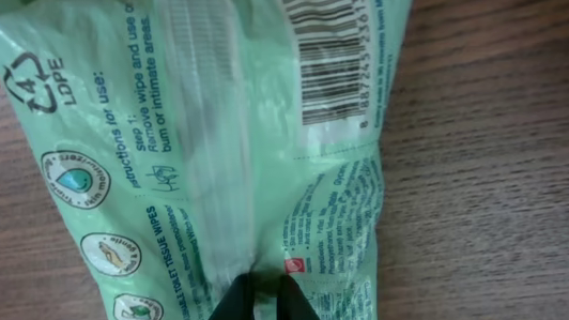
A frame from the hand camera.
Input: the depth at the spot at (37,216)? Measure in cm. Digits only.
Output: 10.8
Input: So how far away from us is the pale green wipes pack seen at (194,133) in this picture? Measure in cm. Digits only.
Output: 6.9
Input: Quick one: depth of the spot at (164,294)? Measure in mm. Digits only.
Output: 86
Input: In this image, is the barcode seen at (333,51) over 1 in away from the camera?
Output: yes
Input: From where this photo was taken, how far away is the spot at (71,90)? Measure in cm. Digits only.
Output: 6.3
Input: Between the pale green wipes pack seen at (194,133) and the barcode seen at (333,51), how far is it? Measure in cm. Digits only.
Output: 3.1
